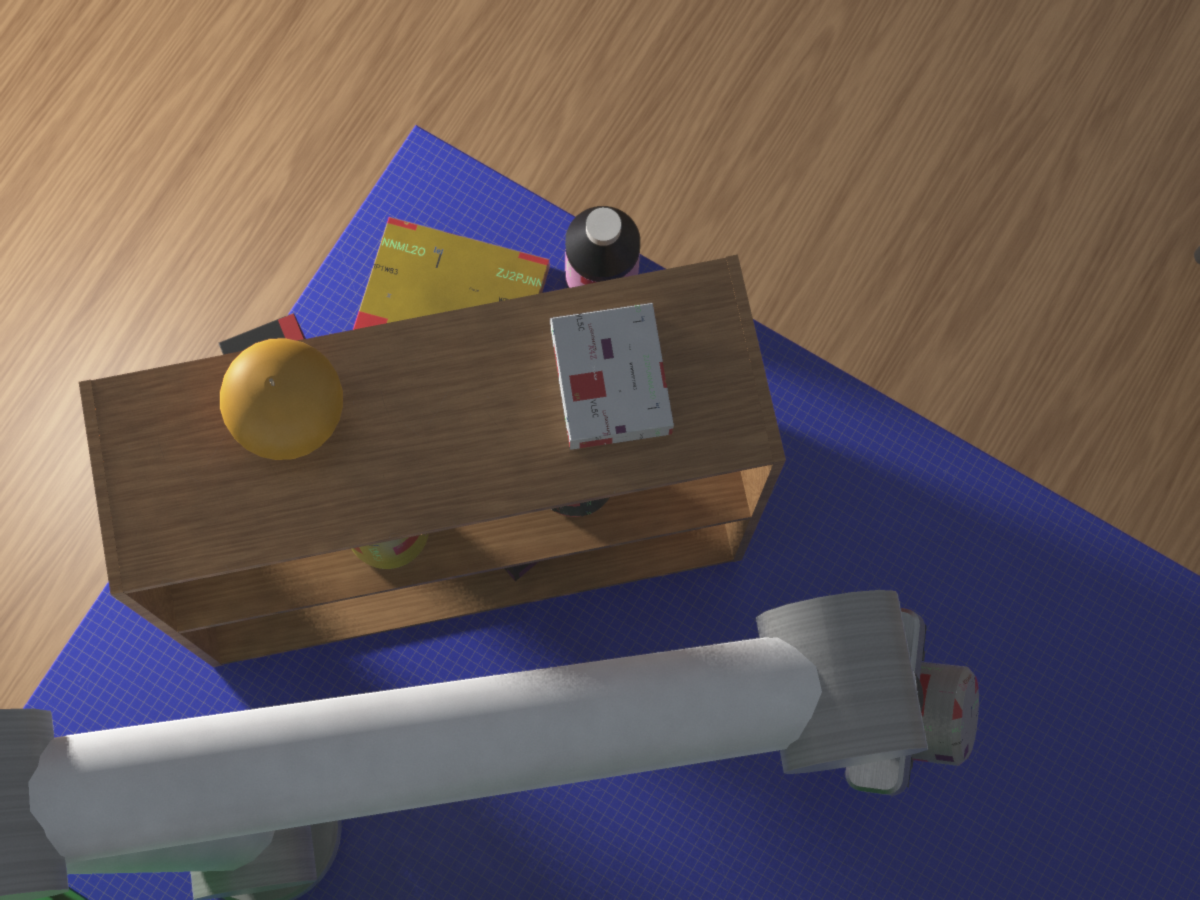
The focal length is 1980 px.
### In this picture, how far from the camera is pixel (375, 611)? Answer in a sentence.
The depth of pixel (375, 611) is 6 ft.

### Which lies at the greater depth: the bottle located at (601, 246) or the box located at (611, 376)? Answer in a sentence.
Between the bottle located at (601, 246) and the box located at (611, 376), the one lying at greater depth is the bottle.

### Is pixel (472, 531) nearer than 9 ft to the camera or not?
Yes.

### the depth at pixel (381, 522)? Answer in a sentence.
Looking through the camera, pixel (381, 522) is about 5 ft away.

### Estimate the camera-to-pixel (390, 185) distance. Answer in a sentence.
The z-distance from the camera to pixel (390, 185) is 6 ft.

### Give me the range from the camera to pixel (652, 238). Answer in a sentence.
Along the camera's viewing axis, pixel (652, 238) is 9 ft out.

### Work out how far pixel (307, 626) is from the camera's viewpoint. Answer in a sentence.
Relative to the camera, pixel (307, 626) sits at a depth of 6 ft.

